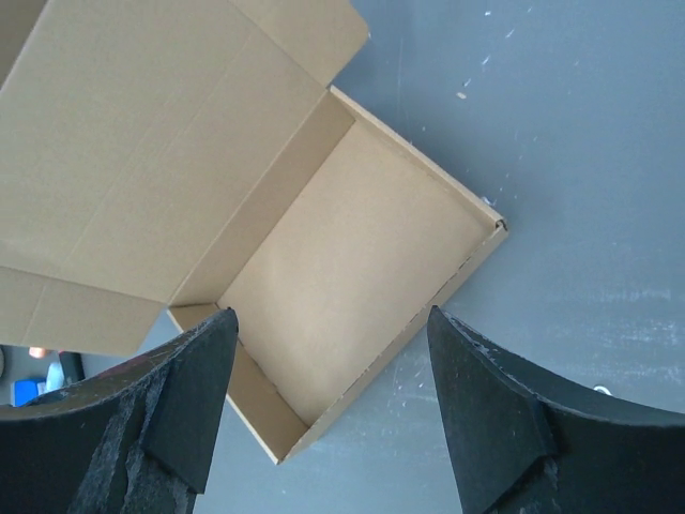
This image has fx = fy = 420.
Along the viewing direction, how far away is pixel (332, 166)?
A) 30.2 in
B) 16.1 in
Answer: B
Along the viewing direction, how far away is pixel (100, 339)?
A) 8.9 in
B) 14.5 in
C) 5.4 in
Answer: B
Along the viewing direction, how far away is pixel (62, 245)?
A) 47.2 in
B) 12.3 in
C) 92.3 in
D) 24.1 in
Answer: B
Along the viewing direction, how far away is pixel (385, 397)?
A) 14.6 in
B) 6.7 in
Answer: A
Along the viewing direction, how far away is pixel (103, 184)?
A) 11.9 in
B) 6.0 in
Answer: A
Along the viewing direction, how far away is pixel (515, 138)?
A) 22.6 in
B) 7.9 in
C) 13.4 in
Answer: C
